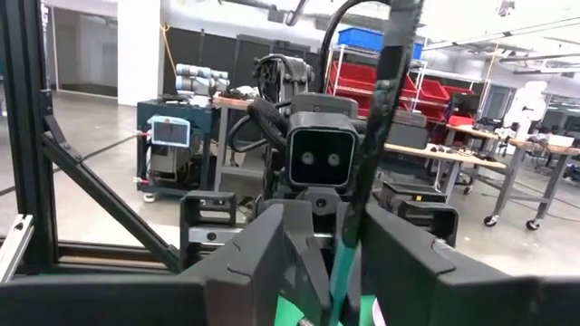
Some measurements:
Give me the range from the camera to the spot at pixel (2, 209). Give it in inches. 80.7in
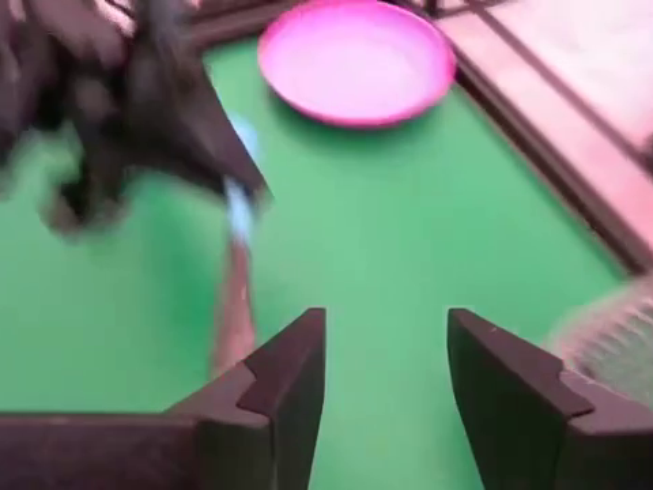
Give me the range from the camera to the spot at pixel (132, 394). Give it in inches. 12.2in
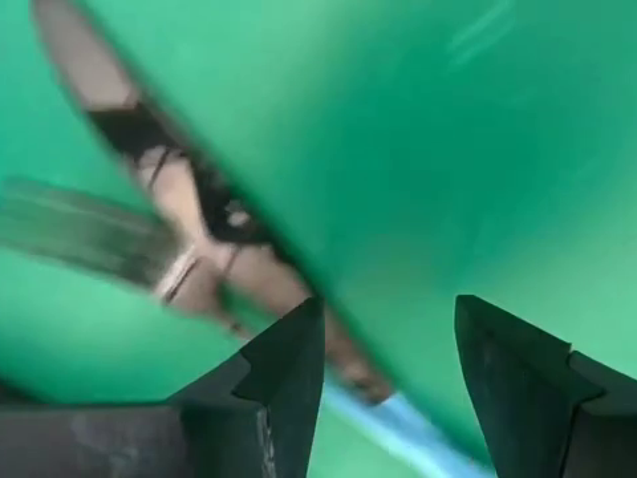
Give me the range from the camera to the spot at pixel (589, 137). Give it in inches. 3.8in
